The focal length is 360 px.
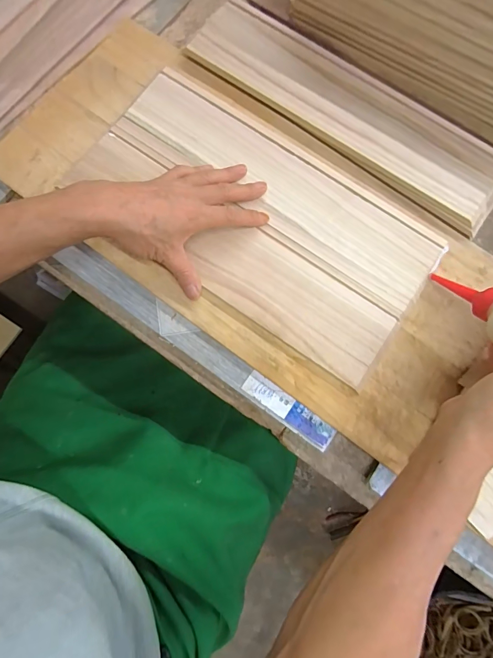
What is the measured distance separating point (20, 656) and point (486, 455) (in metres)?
0.286

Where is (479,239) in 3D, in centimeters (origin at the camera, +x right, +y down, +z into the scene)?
(27.1, -10.4, 42.2)

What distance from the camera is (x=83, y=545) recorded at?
0.983ft

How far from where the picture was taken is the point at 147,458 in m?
0.377

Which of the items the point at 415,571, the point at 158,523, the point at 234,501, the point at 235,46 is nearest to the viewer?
the point at 415,571

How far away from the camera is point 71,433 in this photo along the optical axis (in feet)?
1.309

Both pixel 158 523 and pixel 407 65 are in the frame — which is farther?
pixel 407 65

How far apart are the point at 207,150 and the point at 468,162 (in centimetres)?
28.7

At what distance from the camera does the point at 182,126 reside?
0.405m

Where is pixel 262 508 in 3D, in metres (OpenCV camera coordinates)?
(0.017, 0.195, 0.394)

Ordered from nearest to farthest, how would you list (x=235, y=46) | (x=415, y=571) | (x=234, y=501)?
(x=415, y=571) < (x=234, y=501) < (x=235, y=46)

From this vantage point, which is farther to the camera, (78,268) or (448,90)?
(448,90)

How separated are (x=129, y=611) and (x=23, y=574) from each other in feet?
0.444

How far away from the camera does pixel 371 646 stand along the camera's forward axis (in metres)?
0.215

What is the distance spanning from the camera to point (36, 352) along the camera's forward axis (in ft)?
1.568

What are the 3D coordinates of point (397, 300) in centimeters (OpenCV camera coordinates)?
(15.6, -2.9, 37.4)

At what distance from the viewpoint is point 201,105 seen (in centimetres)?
41.2

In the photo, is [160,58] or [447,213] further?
[160,58]

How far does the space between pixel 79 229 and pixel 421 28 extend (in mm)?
416

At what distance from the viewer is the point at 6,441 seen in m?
0.396

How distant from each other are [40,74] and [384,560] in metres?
0.581

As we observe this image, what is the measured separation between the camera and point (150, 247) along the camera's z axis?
0.334 meters

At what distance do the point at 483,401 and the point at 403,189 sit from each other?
258mm
